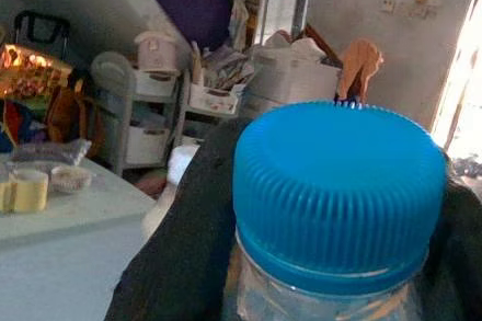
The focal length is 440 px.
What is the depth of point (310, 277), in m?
0.060
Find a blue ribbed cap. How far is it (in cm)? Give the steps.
Pixel: (340, 186)
Edge pixels: (233, 188), (439, 210)
Apparent span = √((439 − 233)² + (210 − 188)²) = 207 px
Physical span ≈ 3.0 cm
Distance = focal length × physical span ÷ apparent span = 440 × 3.0 ÷ 207 = 6.4 cm
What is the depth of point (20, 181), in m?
0.975
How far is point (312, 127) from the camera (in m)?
0.068
